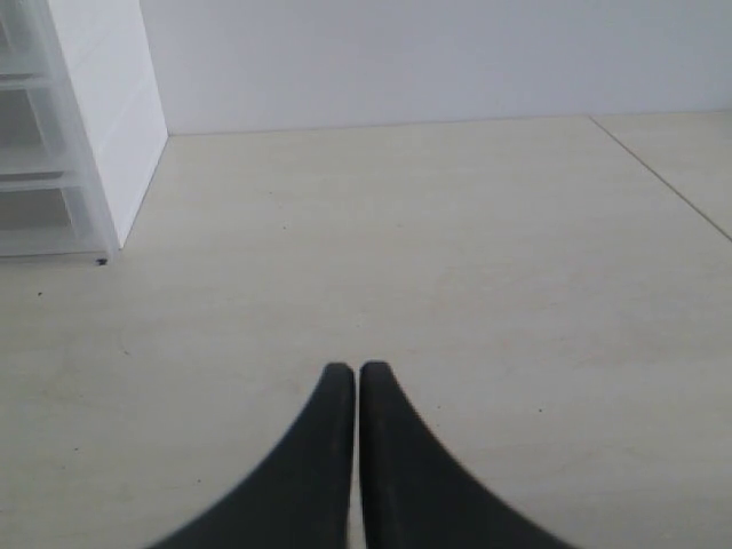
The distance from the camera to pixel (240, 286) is 16.9 inches.
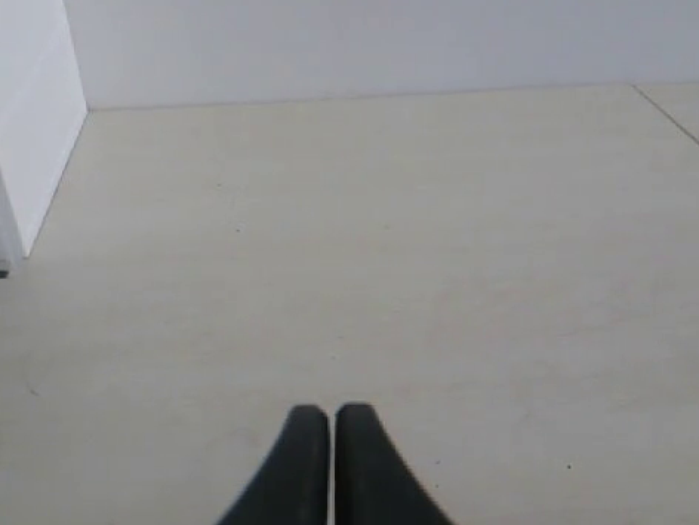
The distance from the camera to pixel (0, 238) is 17.8 inches.
